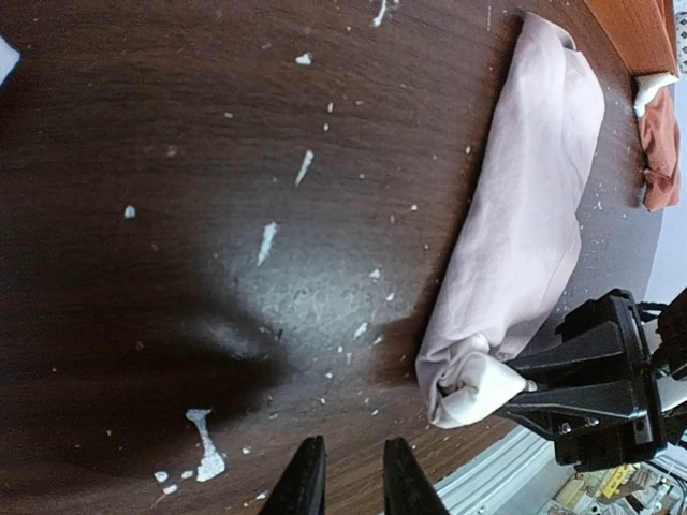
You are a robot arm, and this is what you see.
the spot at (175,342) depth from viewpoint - 8.5 centimetres
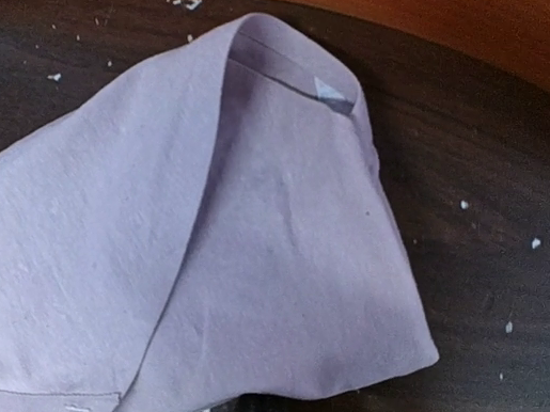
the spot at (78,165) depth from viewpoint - 9.2 centimetres
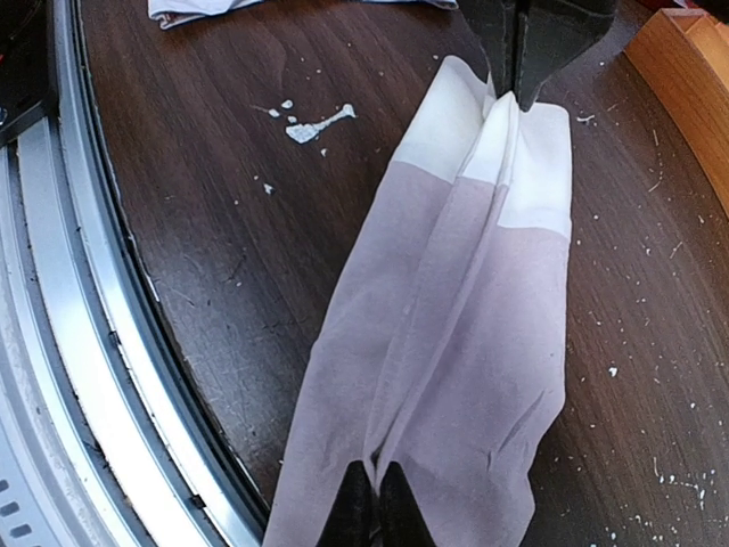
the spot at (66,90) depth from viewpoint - 14.7 centimetres
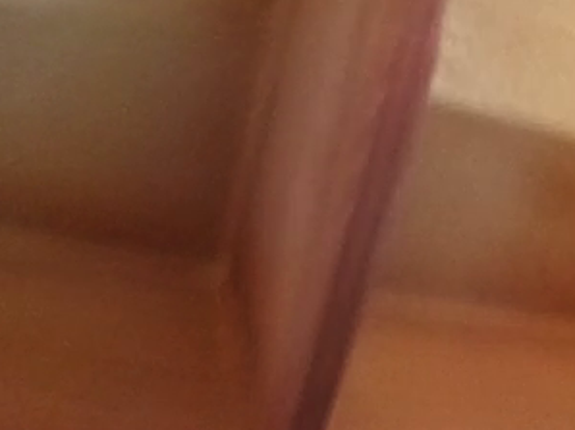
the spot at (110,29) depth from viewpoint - 8.3 centimetres
